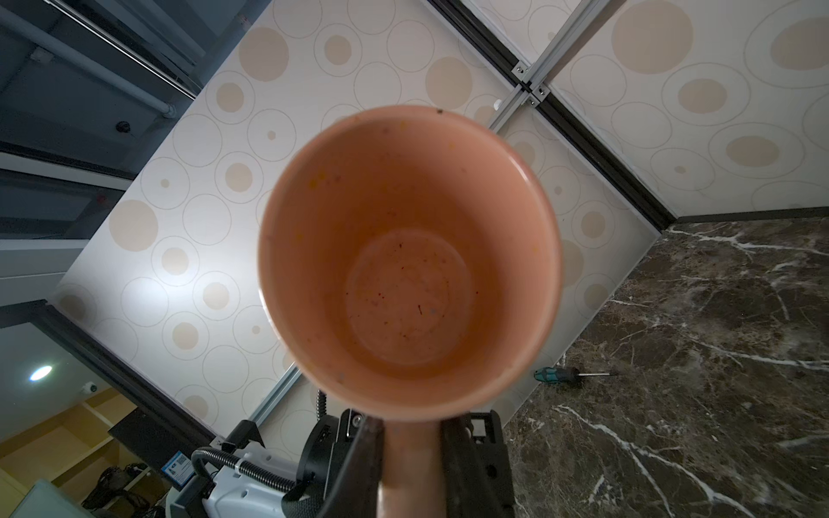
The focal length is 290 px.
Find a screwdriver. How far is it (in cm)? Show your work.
Position in the image: (551, 374)
Edges: (534, 375), (610, 375)
Span in pixels = 610 − 534 = 76 px
Real span ≈ 14.4 cm
Depth = focal length × real span ÷ span in pixels = 290 × 14.4 ÷ 76 = 54.9 cm
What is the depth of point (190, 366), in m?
0.654
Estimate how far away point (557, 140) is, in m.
0.660
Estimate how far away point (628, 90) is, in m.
0.503
